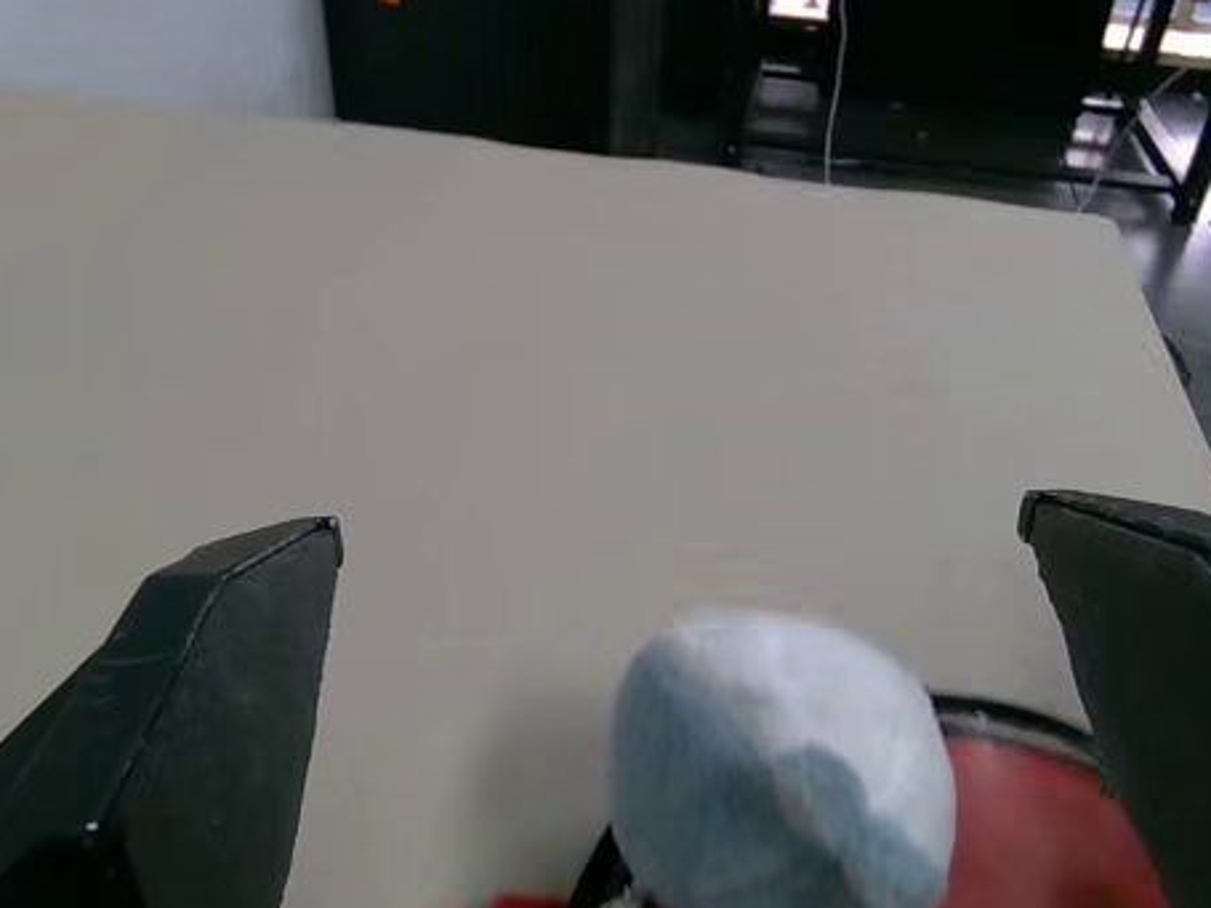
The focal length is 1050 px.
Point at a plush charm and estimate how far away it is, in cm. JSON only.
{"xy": [781, 760], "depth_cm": 20.4}
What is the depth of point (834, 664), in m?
0.223
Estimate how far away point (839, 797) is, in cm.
20.0
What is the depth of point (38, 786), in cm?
6.1
